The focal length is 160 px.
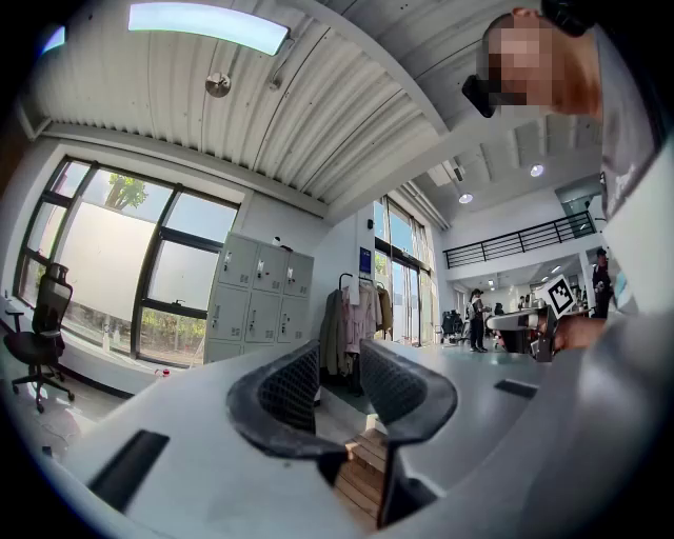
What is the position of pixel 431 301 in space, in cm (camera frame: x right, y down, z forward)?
(305.3, 113.0, 475.9)

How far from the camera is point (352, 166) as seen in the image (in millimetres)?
1738

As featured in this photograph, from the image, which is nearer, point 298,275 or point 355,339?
point 298,275

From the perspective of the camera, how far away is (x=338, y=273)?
239.7 cm

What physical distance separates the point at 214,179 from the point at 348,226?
213.4 centimetres

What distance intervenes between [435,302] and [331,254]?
4170mm

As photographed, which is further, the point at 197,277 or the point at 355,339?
the point at 355,339

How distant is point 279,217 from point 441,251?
6.02 meters

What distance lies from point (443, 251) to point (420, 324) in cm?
336.0

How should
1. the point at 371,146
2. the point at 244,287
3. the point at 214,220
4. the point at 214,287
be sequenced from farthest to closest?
1. the point at 214,220
2. the point at 371,146
3. the point at 244,287
4. the point at 214,287

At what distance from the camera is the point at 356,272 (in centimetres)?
262.3

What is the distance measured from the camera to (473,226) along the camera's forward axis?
491.0 centimetres

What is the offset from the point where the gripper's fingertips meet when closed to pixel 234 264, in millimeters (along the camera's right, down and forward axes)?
(-886, -76, 1087)

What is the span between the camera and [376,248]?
3555 mm

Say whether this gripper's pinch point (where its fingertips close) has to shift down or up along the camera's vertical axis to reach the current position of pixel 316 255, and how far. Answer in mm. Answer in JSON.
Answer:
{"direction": "up", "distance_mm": 228}

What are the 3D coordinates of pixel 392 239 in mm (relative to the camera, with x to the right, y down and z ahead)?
(1423, -747, 4068)

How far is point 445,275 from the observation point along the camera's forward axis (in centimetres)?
540.3

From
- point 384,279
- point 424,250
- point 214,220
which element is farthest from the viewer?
point 424,250

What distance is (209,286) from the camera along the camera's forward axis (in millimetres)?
1589

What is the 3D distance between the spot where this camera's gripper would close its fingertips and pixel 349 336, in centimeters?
216.3

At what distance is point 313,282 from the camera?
83.45 inches

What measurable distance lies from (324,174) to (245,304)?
175.0 centimetres

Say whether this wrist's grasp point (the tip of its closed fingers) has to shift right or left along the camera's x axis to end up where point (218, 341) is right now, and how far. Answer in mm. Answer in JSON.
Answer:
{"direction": "left", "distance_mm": 947}

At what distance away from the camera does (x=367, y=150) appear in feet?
4.92

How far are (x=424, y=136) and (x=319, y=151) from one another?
112.2cm

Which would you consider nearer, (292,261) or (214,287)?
(214,287)

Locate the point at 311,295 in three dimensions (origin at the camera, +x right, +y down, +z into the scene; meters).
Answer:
(-0.365, 0.369, 2.064)
